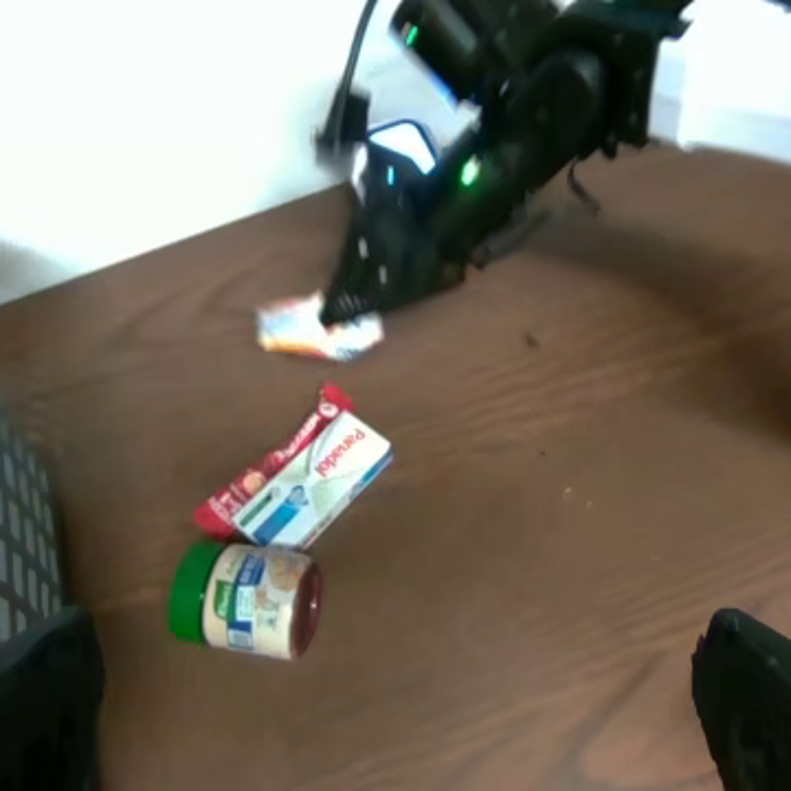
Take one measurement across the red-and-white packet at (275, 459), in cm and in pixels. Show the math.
Real size ~ 15.6 cm
Edges: (204, 531), (344, 391)
Size in the image = sqrt((344 - 204)**2 + (531 - 391)**2) = 198 px
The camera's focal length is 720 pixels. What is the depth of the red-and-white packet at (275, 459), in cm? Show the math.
Distance from the camera = focal length * real size / size in the image = 720 * 15.6 / 198 = 56.7 cm
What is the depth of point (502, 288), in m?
0.652
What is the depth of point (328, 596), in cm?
51.1
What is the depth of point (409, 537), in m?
0.529
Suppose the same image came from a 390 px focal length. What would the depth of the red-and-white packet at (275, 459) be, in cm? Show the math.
Distance from the camera = focal length * real size / size in the image = 390 * 15.6 / 198 = 30.7 cm
